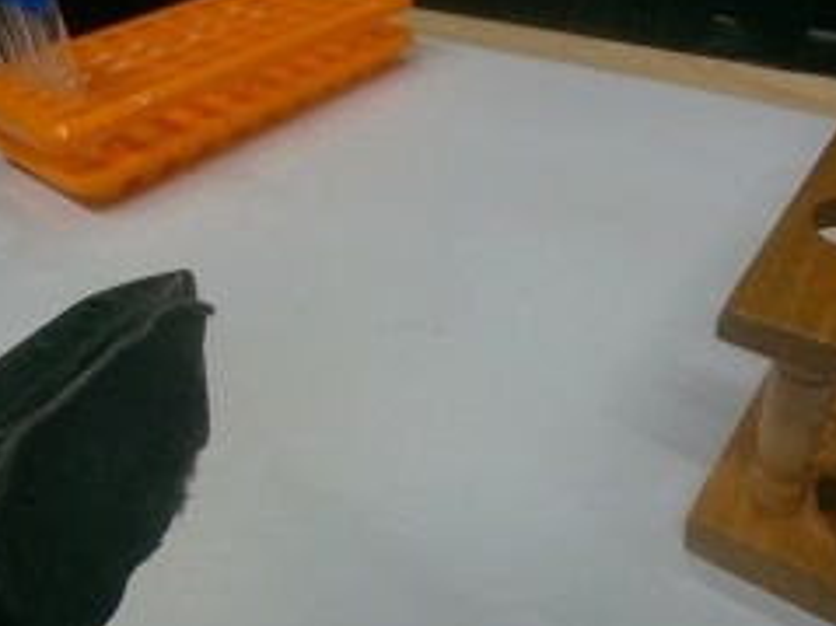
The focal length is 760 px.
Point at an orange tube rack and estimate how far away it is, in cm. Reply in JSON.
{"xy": [201, 71], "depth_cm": 39.7}
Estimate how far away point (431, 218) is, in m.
0.349
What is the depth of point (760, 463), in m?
0.187
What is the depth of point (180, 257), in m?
0.340
